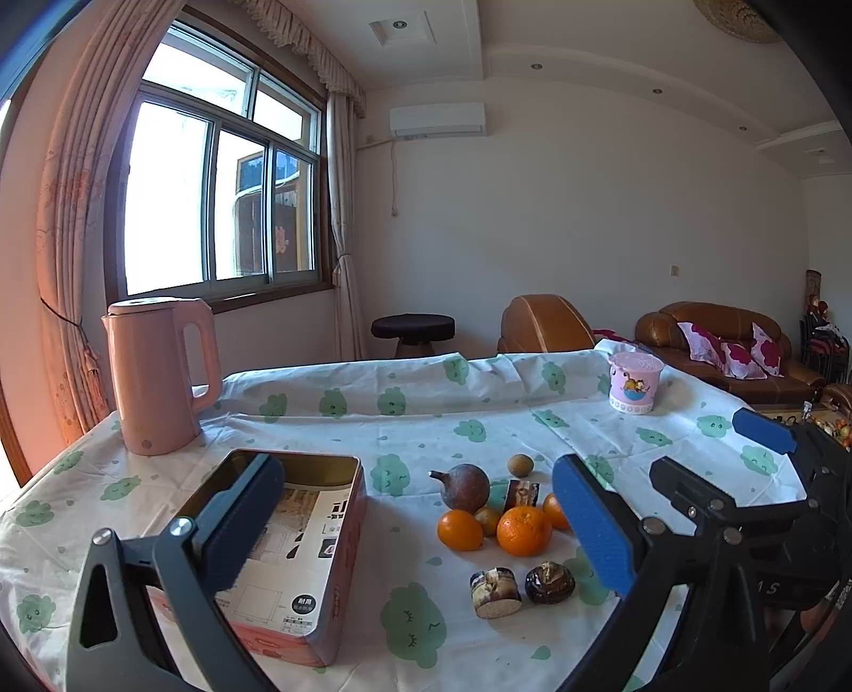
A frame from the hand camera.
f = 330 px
In this image, would the pink kettle be right or left of the small green-brown fruit located at 519,466?
=> left
Going from the open pink tin box located at 299,542 to the pink lidded cup located at 634,380, what are the camera-frame left/right, up/down and forward/back distances?
=> right: 451 mm, then up: 130 mm, then forward: 196 mm
Relative to the photo, should the pink lidded cup be pushed down or up so it arrives at the brown passion fruit located at 464,487?
=> down
Tell me the move, in the camera's own directions (left/right, up/down, forward/back), that brings the pink kettle located at 160,372 to where the brown passion fruit located at 464,487 is.
=> right: 396 mm, then down: 96 mm, then back: 78 mm
Does the brown passion fruit located at 464,487 measure less than 31 mm in width? Answer yes or no.
=> no
